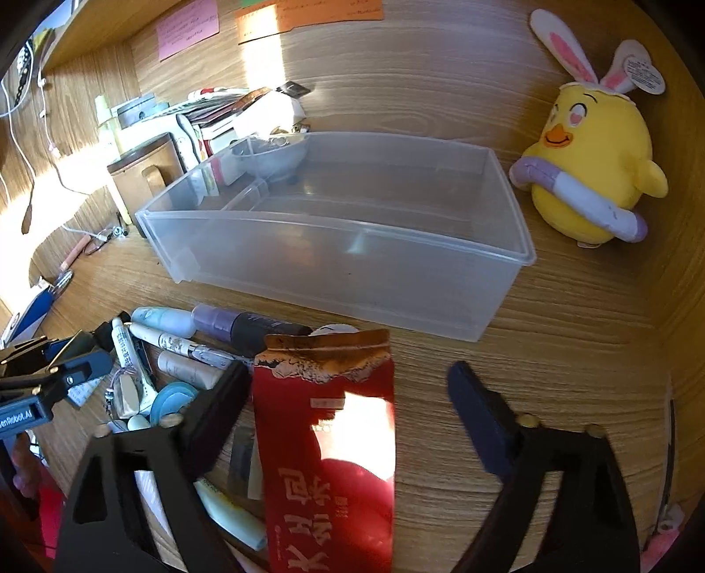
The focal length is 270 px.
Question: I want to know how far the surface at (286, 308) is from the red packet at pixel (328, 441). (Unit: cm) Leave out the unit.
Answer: 11.1

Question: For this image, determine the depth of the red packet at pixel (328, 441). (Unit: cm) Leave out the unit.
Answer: 8.9

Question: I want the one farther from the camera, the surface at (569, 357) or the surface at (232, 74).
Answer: surface at (232, 74)

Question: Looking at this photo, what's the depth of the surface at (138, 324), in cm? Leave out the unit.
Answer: 16.2

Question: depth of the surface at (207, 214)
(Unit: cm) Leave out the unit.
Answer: 13.8

